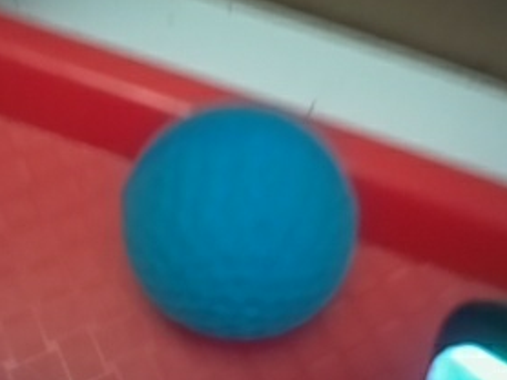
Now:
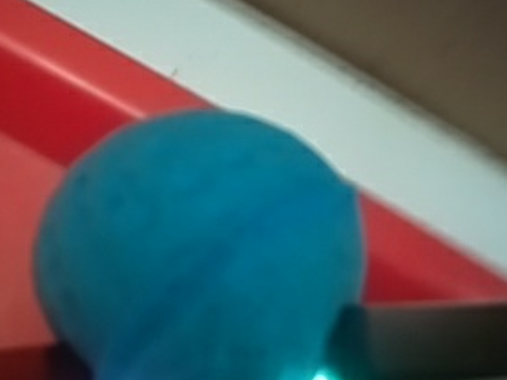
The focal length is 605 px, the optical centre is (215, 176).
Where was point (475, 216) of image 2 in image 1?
out of view
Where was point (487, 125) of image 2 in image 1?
out of view
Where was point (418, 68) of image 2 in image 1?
out of view
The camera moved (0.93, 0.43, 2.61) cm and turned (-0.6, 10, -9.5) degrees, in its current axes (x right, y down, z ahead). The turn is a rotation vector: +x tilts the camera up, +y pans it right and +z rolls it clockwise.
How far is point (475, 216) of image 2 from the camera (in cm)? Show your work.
In image 1: out of view, so can't triangulate
Depth: about 14.1 cm
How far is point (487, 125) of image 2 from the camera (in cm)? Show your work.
In image 1: out of view, so can't triangulate
Depth: about 14.4 cm
